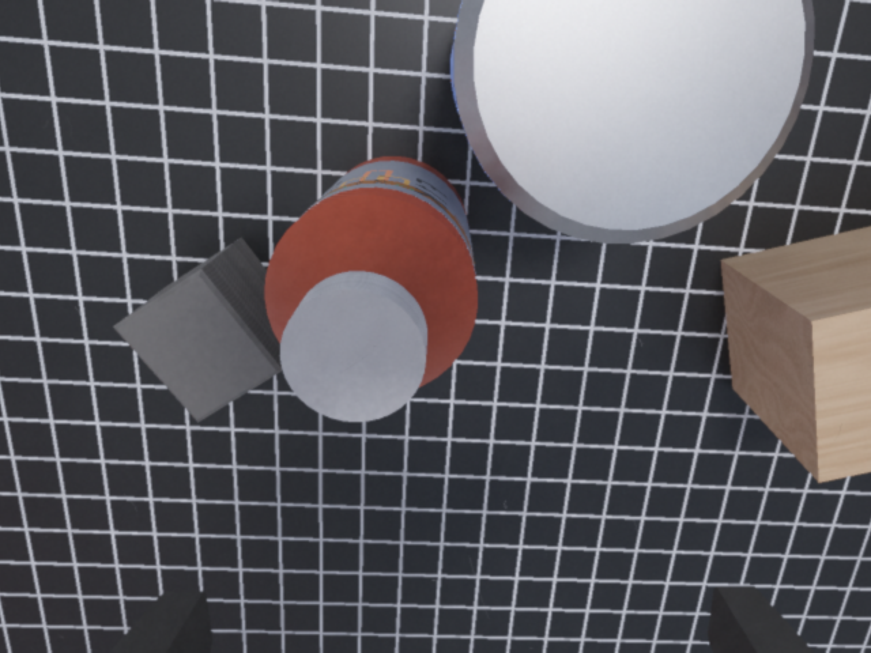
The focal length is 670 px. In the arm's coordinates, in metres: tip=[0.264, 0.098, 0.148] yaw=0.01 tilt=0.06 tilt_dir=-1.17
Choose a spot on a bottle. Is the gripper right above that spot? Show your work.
Bottle: pixel (373, 290)
Spot straight below the gripper: (453, 289)
Offset right in the image ≈ -0.017 m
Offset up in the image ≈ 0.038 m
Image right, in the arm's axes = (cos(yaw), sin(yaw)) = (cos(0.01), sin(0.01)) = (1.000, 0.010)
Image up, in the arm's axes = (-sin(yaw), cos(yaw)) = (-0.010, 1.000)
Move = offset right × image right + offset up × image up = -0.017 × (1.000, 0.010) + 0.038 × (-0.010, 1.000) = (-0.017, 0.038) m
New position = tip + move = (0.264, 0.098) + (-0.017, 0.038) = (0.247, 0.136) m
Length of the move = √((-0.017)² + 0.038²) = 0.042 m
Lined up (within 0.02 m)? 0.042 ≥ 0.02, so no
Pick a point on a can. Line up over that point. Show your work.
Can: pixel (629, 105)
Spot straight below the gripper: (453, 289)
Offset right in the image ≈ 0.036 m
Offset up in the image ≈ 0.074 m
Image right, in the arm's axes = (cos(yaw), sin(yaw)) = (cos(0.01), sin(0.01)) = (1.000, 0.010)
Image up, in the arm's axes = (-sin(yaw), cos(yaw)) = (-0.010, 1.000)
Move = offset right × image right + offset up × image up = 0.036 × (1.000, 0.010) + 0.074 × (-0.010, 1.000) = (0.035, 0.074) m
New position = tip + move = (0.264, 0.098) + (0.035, 0.074) = (0.299, 0.172) m
Length of the move = √(0.035² + 0.074²) = 0.082 m
Already lined up (within 0.02 m)? 0.082 ≥ 0.02, so no
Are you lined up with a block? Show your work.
Block: pixel (208, 332)
Spot straight below the gripper: (453, 289)
Offset right in the image ≈ -0.079 m
Offset up in the image ≈ 0.001 m
Image right, in the arm's axes = (cos(yaw), sin(yaw)) = (cos(0.01), sin(0.01)) = (1.000, 0.010)
Image up, in the arm's axes = (-sin(yaw), cos(yaw)) = (-0.010, 1.000)
Move = offset right × image right + offset up × image up = -0.079 × (1.000, 0.010) + 0.001 × (-0.010, 1.000) = (-0.079, 0.000) m
New position = tip + move = (0.264, 0.098) + (-0.079, 0.000) = (0.185, 0.098) m
Length of the move = √((-0.079)² + 0.000²) = 0.079 m
Lined up (within 0.02 m)? 0.079 ≥ 0.02, so no
